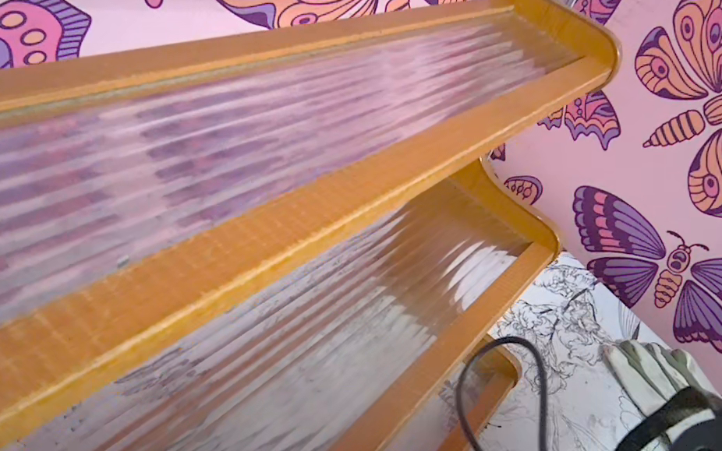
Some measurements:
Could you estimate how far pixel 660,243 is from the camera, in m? 0.73 meters.
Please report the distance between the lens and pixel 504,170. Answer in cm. 90 centimeters.
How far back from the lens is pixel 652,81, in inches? 28 inches.
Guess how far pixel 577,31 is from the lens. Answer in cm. 40 centimeters.
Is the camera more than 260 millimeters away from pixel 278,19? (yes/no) Yes.
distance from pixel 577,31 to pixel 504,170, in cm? 52 centimeters.
